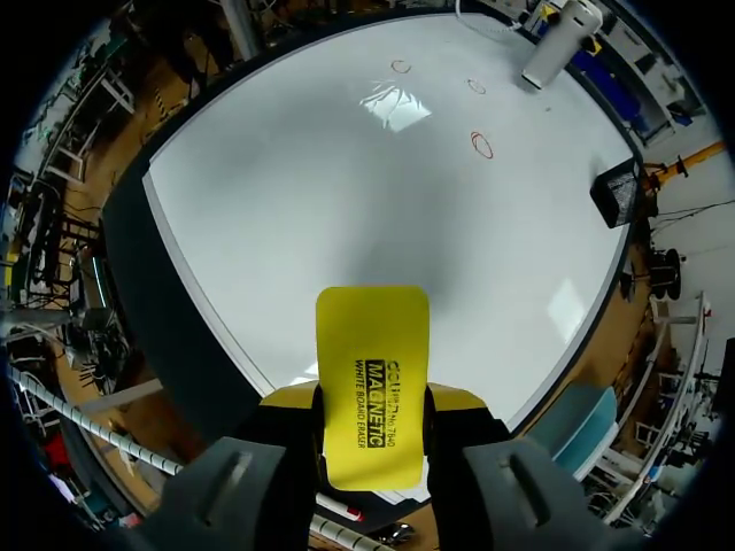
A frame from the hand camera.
[request] Distance of the spot at pixel (397, 410) from the lens? Answer in millimetres. Leave out the unit.
[reply] 90
[request] So how far away from us is the spot at pixel (225, 238) in this picture? Answer in millimetres. Leave out the unit.
[reply] 207
[request] Give me the depth of the spot at pixel (333, 211). Answer in millimetres. Leave out the unit.
[reply] 214
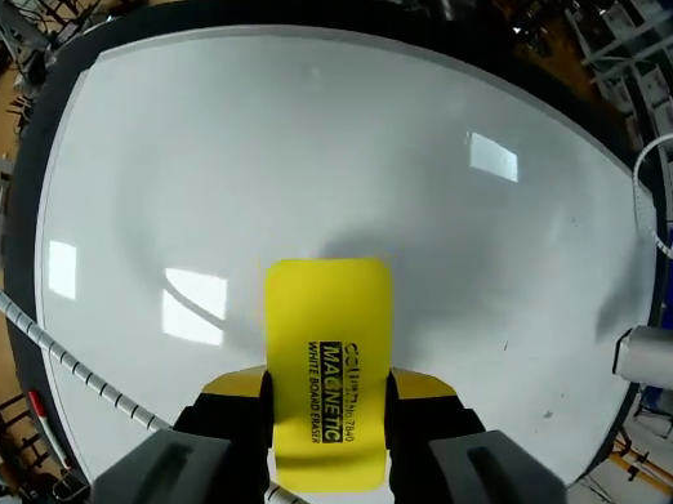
[request] Distance of the spot at pixel (285, 170) from the lens? Answer in millimetres. Leave out the unit.
[reply] 168
[request] So how far away from us is the spot at pixel (205, 56) in this picture? Answer in millimetres. Leave out the unit.
[reply] 160
[request] Give me the depth of the spot at pixel (177, 71). Answer in millimetres. Leave out the unit.
[reply] 158
